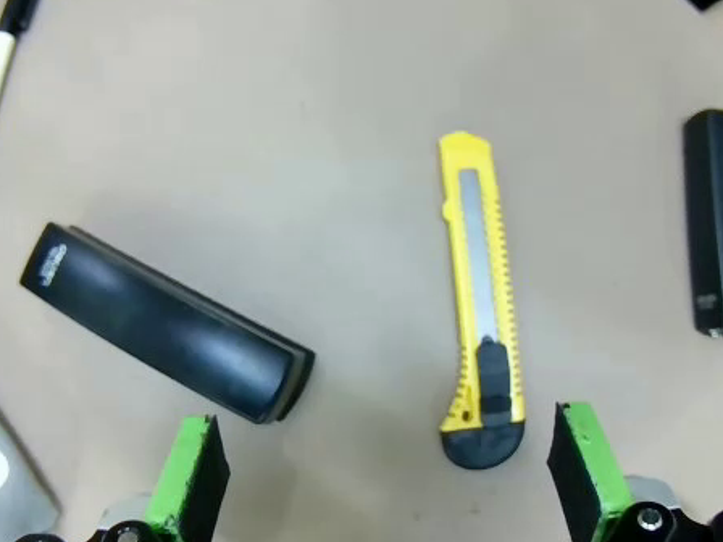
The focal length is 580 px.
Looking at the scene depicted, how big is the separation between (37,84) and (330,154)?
0.143m

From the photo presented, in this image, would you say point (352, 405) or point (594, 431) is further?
point (352, 405)

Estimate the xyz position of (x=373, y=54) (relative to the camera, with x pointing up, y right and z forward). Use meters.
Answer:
(0.100, 0.006, 0.260)

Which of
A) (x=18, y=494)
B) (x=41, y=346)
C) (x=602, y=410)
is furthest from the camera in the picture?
(x=602, y=410)

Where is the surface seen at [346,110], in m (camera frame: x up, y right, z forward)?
(0.071, -0.007, 0.255)

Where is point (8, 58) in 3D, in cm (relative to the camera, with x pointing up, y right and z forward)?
(10.2, -16.8, 23.3)

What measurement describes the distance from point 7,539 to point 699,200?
0.351m

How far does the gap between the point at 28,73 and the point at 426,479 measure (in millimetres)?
263

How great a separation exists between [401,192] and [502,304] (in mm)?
65

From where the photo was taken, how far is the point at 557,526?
25.0cm

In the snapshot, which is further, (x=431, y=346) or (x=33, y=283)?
(x=431, y=346)

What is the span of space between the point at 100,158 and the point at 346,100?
11.2 centimetres

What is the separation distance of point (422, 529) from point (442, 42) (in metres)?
0.225

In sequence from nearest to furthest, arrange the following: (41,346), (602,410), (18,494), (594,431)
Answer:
(594,431), (18,494), (41,346), (602,410)

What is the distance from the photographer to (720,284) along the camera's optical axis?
24.7 cm

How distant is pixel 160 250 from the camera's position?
0.239 metres

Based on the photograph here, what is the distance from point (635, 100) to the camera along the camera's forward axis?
277mm

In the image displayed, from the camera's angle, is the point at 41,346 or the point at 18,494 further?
the point at 41,346

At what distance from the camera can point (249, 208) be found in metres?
0.245

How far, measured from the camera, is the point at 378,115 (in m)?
0.257

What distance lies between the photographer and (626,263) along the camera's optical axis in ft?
0.875

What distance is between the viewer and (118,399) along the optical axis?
0.230 m

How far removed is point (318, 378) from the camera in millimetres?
243
